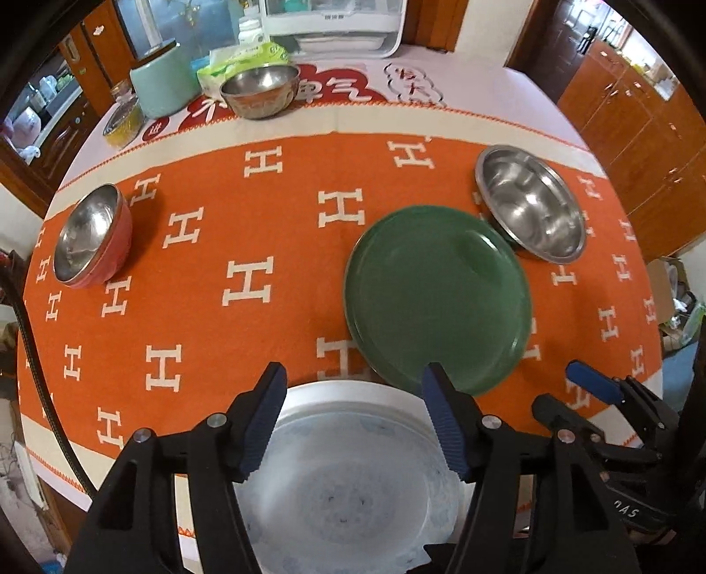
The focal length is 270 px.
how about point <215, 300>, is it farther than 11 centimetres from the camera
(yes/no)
Yes.
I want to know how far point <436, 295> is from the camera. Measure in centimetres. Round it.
The camera is 23 centimetres from point <436, 295>.
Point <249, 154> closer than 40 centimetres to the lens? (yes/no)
Yes.
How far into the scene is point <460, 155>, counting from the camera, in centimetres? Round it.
29 centimetres, roughly.
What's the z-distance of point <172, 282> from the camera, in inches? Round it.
Estimated at 9 inches.
